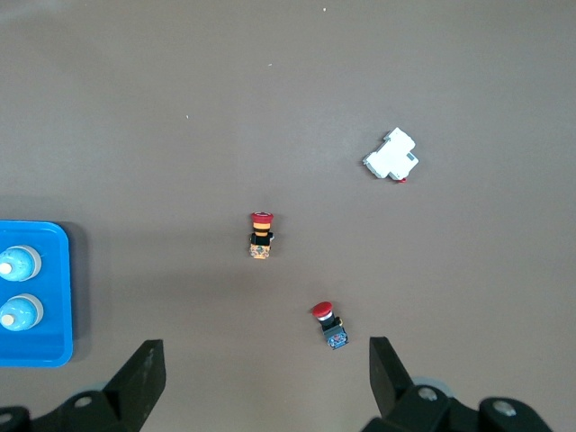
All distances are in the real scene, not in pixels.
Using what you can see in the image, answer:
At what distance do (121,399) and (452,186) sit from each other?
613 millimetres

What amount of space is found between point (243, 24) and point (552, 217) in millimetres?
636

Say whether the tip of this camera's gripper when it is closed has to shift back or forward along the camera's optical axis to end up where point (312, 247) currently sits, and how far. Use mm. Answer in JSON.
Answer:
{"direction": "forward", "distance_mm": 460}

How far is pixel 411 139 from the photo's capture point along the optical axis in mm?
602

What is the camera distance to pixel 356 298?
0.634m

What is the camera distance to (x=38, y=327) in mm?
639

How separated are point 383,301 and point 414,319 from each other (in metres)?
0.067

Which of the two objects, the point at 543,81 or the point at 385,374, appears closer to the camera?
the point at 385,374

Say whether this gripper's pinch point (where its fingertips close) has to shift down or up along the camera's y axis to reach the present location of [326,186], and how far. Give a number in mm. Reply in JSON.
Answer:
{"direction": "up", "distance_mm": 114}

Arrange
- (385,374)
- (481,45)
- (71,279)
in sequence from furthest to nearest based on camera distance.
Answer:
(71,279) → (481,45) → (385,374)

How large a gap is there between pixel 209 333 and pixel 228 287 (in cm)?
9.5

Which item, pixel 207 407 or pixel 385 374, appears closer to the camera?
pixel 385 374

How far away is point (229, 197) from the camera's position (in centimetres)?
61.4

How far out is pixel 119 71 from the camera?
0.590 m

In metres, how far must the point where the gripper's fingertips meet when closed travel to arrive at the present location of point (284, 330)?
0.500

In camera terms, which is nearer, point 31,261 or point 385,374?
point 385,374

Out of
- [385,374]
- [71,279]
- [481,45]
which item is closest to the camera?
[385,374]

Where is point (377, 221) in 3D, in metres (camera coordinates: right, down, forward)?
(0.155, 0.008, 0.619)

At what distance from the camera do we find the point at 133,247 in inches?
24.56

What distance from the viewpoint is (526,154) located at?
1.978 feet

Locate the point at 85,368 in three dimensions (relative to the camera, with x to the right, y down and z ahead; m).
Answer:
(-0.387, 0.285, 0.651)

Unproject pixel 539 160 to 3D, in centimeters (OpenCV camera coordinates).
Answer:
(43.7, -10.0, 60.4)

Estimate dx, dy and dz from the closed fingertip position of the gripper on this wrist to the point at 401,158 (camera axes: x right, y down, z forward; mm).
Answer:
(195, -156, 409)

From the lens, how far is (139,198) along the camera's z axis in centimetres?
61.4

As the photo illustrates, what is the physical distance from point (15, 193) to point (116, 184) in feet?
0.596

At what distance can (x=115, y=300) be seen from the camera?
0.635 m

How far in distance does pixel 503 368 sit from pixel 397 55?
1.981 ft
